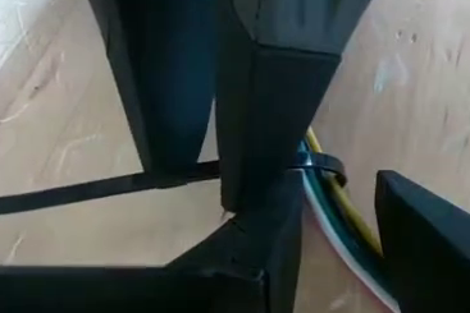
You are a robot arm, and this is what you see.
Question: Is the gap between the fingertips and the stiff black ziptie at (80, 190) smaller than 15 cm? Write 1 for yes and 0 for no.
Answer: 1

